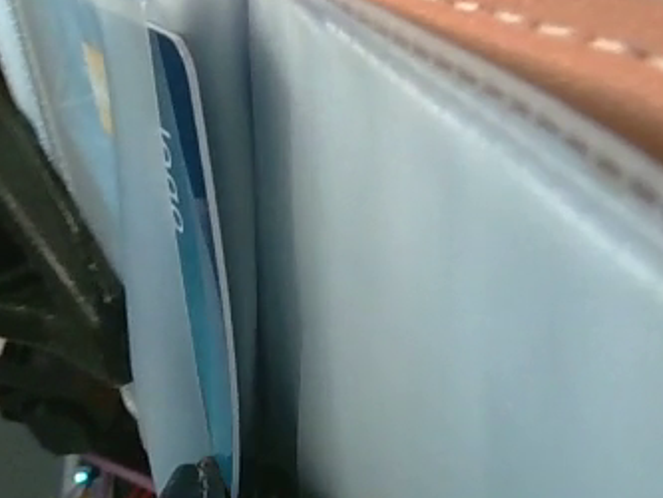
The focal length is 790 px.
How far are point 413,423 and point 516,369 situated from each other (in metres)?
0.01

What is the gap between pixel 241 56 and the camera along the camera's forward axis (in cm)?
8.6

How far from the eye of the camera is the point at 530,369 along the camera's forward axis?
6.9 cm

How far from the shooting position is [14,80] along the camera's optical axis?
120mm

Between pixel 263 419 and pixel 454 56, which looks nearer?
pixel 454 56

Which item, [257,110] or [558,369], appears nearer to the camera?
[558,369]

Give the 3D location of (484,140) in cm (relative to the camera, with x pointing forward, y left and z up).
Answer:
(6.7, -1.2, 0.9)

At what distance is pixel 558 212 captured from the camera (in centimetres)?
6.3

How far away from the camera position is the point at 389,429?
0.08 meters

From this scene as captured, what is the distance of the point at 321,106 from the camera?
81 millimetres

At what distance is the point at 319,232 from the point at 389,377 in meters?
0.02

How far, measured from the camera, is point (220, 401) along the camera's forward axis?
0.10 meters

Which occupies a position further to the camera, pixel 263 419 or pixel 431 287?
pixel 263 419

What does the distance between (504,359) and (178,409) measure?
50mm

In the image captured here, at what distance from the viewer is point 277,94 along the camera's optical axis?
0.281ft

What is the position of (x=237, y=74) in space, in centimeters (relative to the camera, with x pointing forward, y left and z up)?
(8.6, 1.0, 1.9)

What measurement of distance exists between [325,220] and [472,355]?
0.070 feet

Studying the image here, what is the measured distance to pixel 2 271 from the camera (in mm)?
153

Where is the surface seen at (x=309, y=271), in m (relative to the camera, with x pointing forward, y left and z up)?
(0.089, 0.003, -0.003)

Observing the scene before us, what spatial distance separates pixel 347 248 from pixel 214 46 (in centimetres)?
2.6

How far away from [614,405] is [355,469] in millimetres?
34
